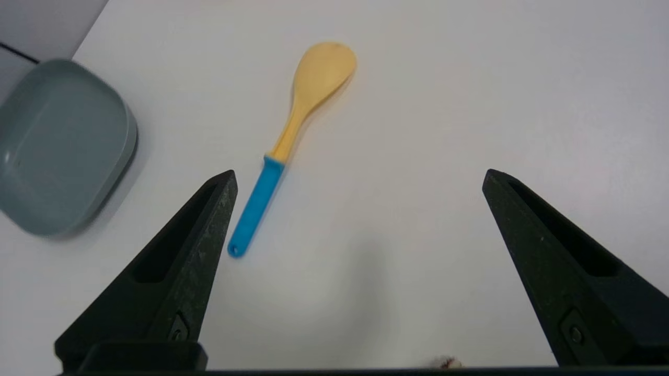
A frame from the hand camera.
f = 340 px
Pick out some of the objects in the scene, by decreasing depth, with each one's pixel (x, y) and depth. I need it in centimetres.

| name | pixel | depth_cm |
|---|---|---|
| gray plastic tray | [67, 137] | 29.5 |
| yellow spoon blue handle | [262, 192] | 24.8 |

